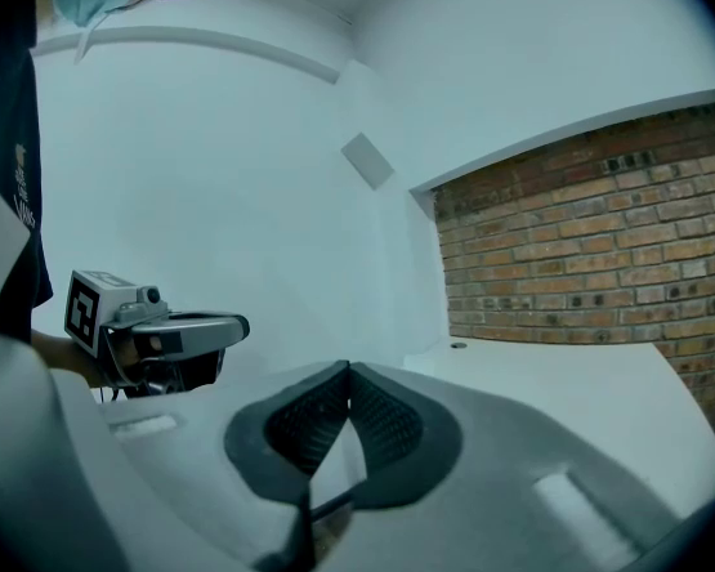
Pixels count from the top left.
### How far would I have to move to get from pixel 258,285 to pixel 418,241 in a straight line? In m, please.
0.630

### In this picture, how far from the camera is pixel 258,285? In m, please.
0.541

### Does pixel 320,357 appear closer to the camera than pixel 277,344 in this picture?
nope

